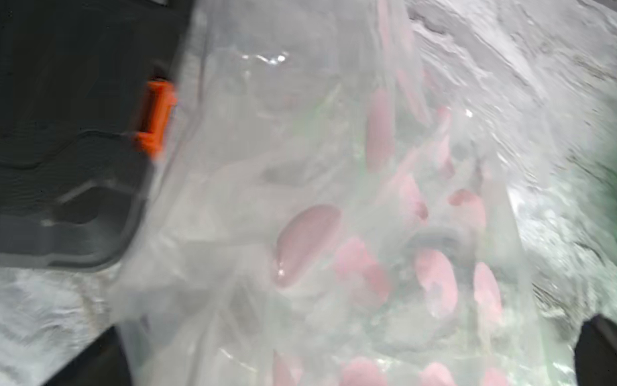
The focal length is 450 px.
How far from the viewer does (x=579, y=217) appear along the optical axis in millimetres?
421

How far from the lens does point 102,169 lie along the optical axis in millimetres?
223

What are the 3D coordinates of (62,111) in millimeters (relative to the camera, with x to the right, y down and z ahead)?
(-111, -37, 220)

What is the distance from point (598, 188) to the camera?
1.434 ft

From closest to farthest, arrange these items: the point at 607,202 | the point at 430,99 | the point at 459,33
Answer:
the point at 430,99 → the point at 459,33 → the point at 607,202

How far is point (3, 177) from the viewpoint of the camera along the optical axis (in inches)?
8.30

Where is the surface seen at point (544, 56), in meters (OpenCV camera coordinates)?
(0.256, -0.136, 0.442)

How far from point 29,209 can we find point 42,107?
0.139 feet

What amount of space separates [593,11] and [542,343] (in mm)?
372

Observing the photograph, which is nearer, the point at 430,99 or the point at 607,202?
the point at 430,99

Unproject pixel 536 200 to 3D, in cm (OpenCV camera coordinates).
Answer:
(21.4, 0.6, 40.7)

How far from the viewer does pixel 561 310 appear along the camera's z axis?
0.397 m

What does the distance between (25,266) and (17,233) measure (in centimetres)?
2.7

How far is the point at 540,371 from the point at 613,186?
0.652 feet

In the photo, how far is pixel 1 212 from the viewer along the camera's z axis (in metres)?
0.211

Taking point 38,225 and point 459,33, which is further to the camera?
point 459,33

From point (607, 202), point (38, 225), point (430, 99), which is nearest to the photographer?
point (38, 225)

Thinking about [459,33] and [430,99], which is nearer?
[430,99]

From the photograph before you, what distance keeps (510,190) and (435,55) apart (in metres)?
0.135

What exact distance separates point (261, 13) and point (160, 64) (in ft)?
0.422

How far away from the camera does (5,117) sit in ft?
0.700

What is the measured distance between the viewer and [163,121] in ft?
0.838

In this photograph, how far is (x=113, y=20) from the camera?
0.764 ft
